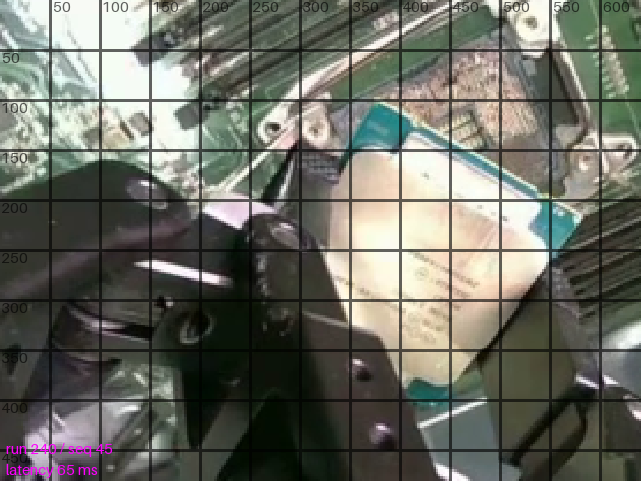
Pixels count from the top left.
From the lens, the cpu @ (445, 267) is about 14.0 centimeters away.
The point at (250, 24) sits 22.8 centimeters from the camera.
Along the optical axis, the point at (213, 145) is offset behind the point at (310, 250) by 12.7 centimeters.
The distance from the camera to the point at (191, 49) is 23.0 centimeters.
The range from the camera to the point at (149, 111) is 24.3 centimeters.
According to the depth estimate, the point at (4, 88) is 24.3 centimeters from the camera.
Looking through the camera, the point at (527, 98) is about 23.2 centimeters away.
